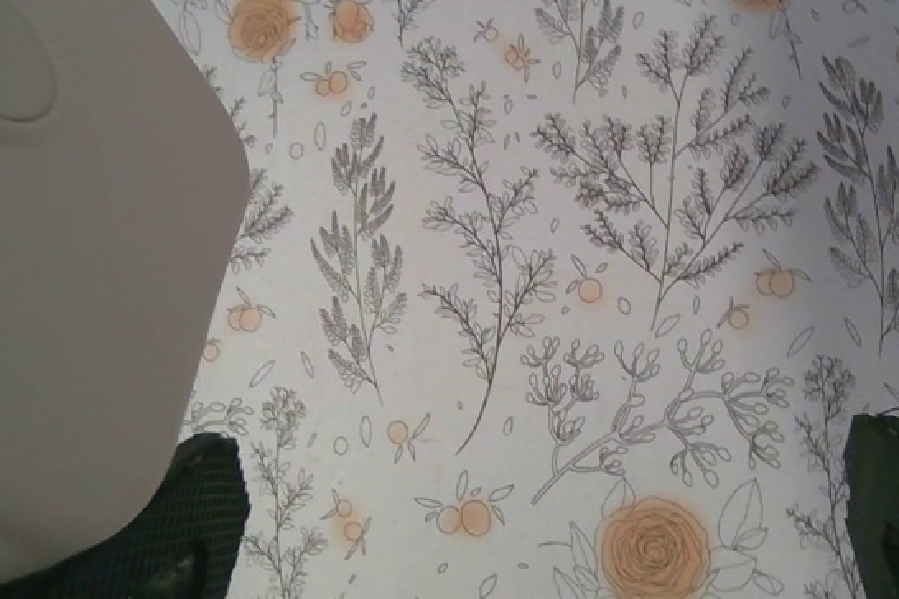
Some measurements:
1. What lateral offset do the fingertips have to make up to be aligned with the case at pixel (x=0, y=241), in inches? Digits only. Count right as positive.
-1.9
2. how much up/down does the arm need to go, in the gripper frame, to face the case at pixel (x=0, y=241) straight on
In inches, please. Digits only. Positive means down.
-1.7
